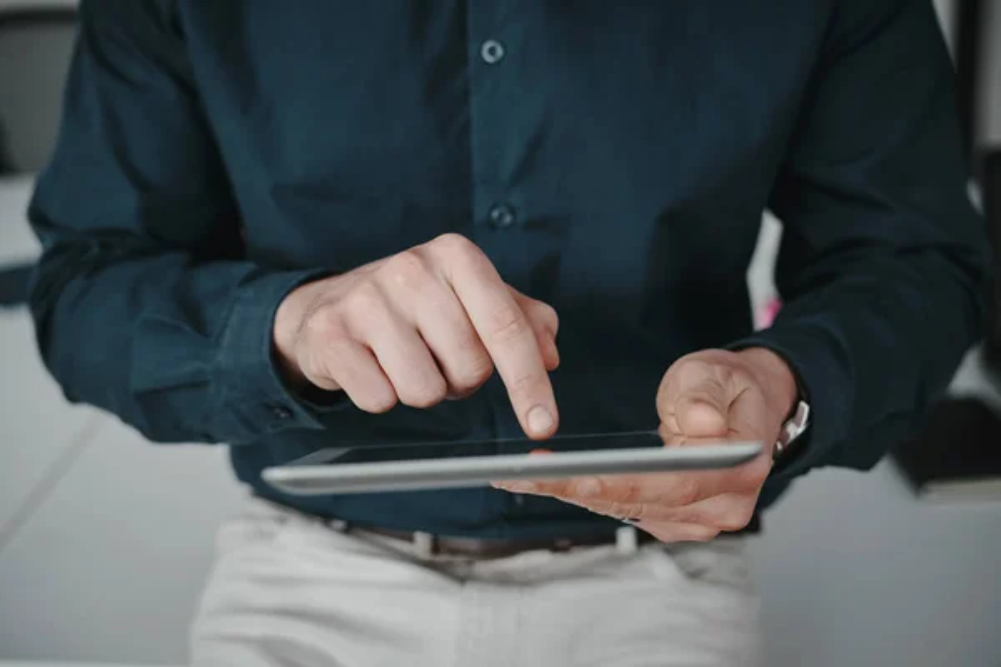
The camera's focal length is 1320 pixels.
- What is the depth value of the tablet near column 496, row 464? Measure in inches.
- 22.6 in
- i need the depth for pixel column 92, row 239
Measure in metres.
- 0.897 m
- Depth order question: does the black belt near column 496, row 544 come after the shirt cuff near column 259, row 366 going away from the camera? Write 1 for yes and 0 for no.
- 1
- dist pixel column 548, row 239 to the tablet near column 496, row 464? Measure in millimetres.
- 314 mm
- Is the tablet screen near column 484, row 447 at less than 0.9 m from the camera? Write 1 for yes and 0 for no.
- 1
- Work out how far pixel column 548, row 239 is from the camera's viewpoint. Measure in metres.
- 0.863 m
